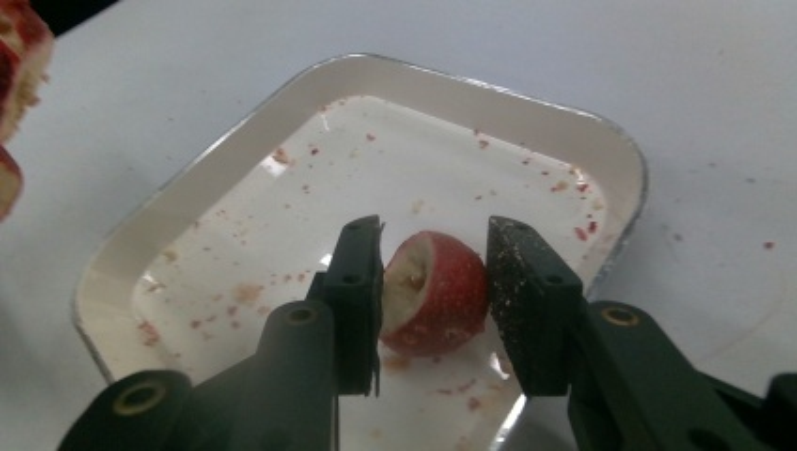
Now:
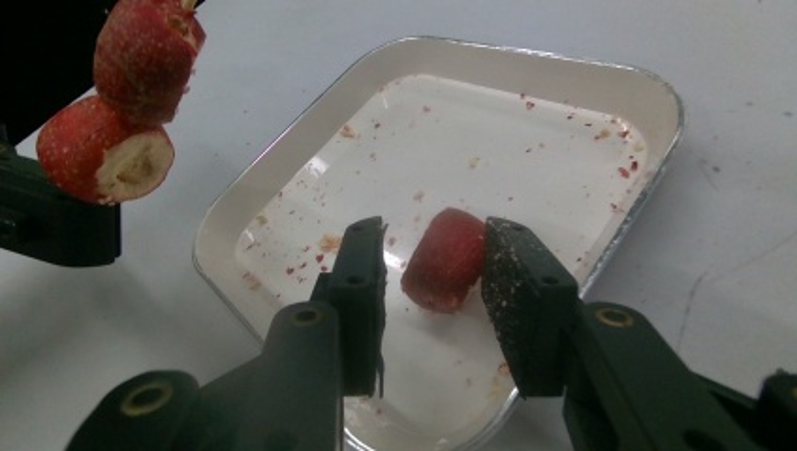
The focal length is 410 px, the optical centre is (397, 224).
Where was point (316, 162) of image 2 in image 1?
[241, 189]
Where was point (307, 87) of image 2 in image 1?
[243, 97]
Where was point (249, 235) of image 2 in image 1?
[148, 276]
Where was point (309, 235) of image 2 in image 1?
[223, 281]
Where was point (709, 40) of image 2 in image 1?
[672, 89]
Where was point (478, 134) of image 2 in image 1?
[425, 172]
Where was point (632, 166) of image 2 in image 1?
[590, 227]
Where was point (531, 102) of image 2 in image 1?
[484, 140]
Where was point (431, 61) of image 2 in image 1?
[379, 82]
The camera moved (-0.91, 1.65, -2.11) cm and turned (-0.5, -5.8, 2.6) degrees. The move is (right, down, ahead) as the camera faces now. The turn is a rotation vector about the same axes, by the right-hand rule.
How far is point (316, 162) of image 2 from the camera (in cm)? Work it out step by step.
Same point in image 1: (241, 189)
Lens distortion: small
With the camera's turn undone = (241, 189) rotated by (0.5, 5.8, -2.6) degrees = (285, 193)
Disparity in x = 285 - 316 = -31 px
Pixels from centre = 285 - 397 = -112 px
Depth = (focal length * move right - pixels from centre * move ahead) / disparity = (410 * (-0.91) - (-112) * (-2.11)) / (-31) = (-373.1 - 236.32) / (-31) = -609.42 / (-31) = 19.7 cm
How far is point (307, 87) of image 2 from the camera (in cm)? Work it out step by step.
Same point in image 1: (243, 97)
Lens distortion: small
With the camera's turn undone = (243, 97) rotated by (0.5, 5.8, -2.6) degrees = (283, 103)
Disparity in x = 283 - 307 = -24 px
Pixels from centre = 283 - 397 = -114 px
Depth = (focal length * move right - pixels from centre * move ahead) / disparity = (410 * (-0.91) - (-114) * (-2.11)) / (-24) = (-373.1 - 240.54) / (-24) = -613.64 / (-24) = 25.6 cm
